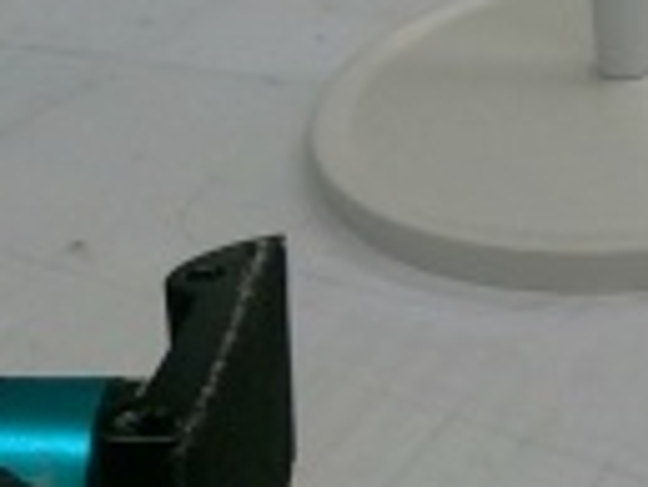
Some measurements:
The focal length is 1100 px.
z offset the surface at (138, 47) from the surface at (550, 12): 105 mm.
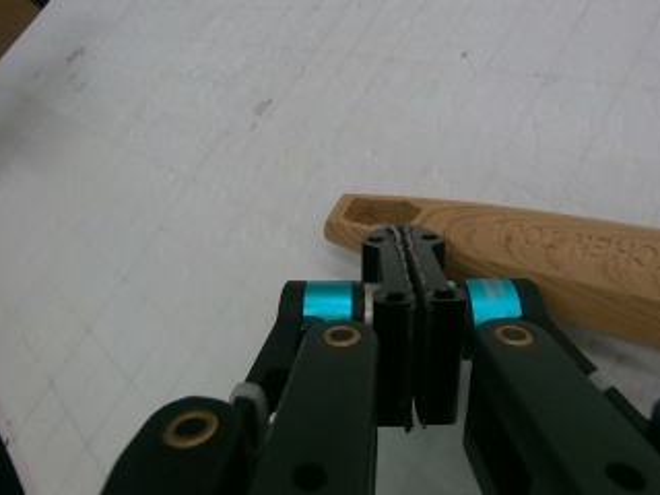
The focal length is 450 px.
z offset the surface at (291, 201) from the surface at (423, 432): 54 mm.
